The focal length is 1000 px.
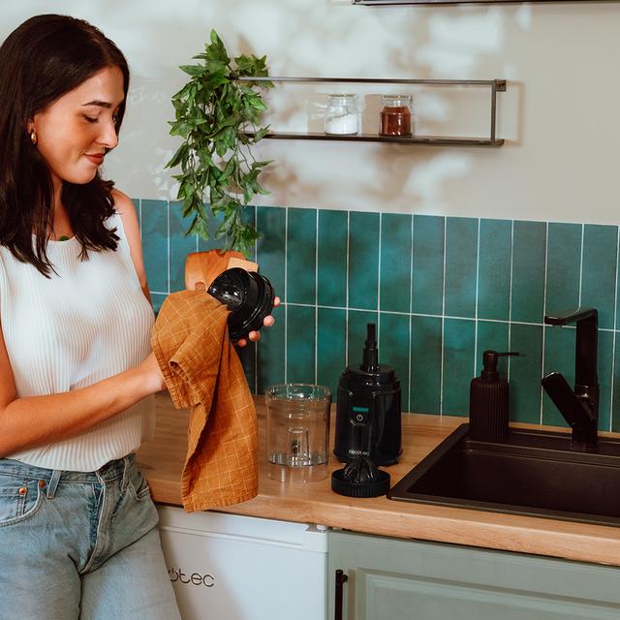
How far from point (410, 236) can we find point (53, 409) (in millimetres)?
950

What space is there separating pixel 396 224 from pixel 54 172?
825 mm

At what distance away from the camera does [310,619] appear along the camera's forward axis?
1.78 meters

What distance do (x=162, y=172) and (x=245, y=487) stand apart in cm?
102

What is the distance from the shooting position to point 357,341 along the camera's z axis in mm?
2303

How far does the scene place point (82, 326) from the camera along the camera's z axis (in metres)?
1.66

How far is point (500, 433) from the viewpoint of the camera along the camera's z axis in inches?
82.0

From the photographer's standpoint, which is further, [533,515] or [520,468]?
[520,468]

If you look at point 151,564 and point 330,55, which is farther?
point 330,55

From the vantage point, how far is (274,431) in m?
1.95

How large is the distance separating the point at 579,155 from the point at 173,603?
1189 mm

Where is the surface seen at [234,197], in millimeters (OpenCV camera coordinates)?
(-176, -265, 2355)

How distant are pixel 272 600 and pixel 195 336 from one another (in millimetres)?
534

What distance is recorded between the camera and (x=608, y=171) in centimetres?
205

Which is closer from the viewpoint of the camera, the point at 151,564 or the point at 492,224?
the point at 151,564

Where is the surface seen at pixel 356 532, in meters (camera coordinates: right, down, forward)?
(0.08, 0.39, 1.74)

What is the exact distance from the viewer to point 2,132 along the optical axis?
5.23 ft

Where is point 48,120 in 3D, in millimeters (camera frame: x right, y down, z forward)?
(-419, -304, 1610)

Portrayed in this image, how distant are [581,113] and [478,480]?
2.57 ft

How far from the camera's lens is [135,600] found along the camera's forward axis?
165cm

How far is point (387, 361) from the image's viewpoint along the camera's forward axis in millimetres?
2281
